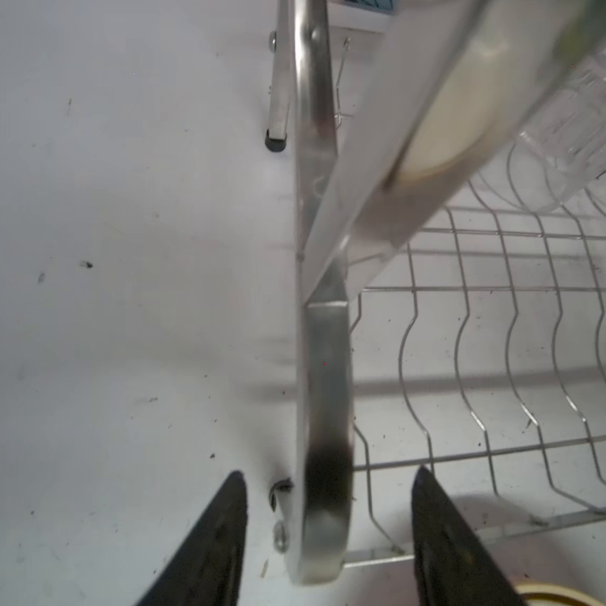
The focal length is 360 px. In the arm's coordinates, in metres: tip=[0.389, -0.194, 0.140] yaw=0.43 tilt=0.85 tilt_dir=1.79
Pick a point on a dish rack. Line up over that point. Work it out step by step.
Dish rack: pixel (506, 365)
Going straight down, the gripper lands at: (325, 486)
Offset right in the image: about 0.163 m
Offset up in the image: about 0.051 m
Image right, in the arm's axes = (cos(yaw), sin(yaw)) = (cos(0.43), sin(0.43)) = (0.909, 0.417)
Image up, in the arm's axes = (-sin(yaw), cos(yaw)) = (-0.417, 0.909)
Move = offset right * image right + offset up * image up = 0.163 * (0.909, 0.417) + 0.051 * (-0.417, 0.909) = (0.127, 0.114) m
New position = tip + move = (0.389, -0.194) + (0.127, 0.114) = (0.516, -0.080) m
Distance to move = sqrt(0.127^2 + 0.114^2) = 0.171 m
Lined up before the move (within 0.02 m)? 0.171 >= 0.02, so no
